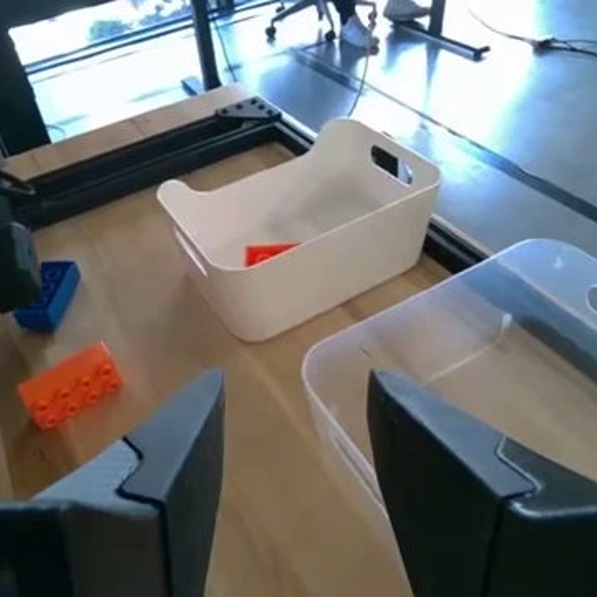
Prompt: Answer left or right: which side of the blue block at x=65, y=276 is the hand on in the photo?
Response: Right

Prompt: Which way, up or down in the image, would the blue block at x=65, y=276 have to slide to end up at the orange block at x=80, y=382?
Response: Down

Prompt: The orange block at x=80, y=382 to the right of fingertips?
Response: No

